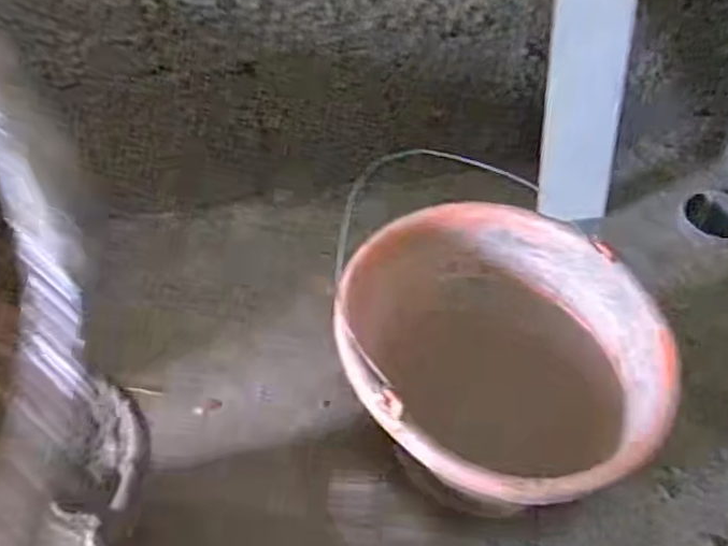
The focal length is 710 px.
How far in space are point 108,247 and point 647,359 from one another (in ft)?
1.98

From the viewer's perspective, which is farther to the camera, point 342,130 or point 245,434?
point 342,130

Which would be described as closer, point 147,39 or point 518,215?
point 518,215

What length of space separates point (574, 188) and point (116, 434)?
1.952 ft

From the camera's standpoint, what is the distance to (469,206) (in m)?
0.66

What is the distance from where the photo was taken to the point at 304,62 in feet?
2.58

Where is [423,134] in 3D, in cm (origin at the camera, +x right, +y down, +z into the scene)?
(7.4, -17.0, 86.5)

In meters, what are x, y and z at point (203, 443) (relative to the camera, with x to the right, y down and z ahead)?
(-0.161, 0.173, 0.730)

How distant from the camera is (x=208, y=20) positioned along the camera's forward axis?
728 mm

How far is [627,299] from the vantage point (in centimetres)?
59.7

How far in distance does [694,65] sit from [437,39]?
361mm

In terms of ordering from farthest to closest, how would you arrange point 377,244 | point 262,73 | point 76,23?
point 262,73 > point 76,23 > point 377,244

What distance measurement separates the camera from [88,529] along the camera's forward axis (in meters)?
0.48

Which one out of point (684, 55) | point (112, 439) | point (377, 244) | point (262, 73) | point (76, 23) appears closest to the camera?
point (112, 439)

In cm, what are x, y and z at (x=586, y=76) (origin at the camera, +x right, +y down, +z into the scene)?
(25.6, -22.5, 79.4)

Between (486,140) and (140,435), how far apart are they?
0.55 meters

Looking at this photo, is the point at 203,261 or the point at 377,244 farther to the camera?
the point at 203,261

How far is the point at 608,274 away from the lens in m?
0.61

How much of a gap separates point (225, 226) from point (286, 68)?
215mm

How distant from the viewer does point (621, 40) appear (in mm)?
770

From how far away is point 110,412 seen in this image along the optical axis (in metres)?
0.55

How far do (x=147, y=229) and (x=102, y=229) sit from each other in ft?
0.16

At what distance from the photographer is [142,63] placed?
74.2cm
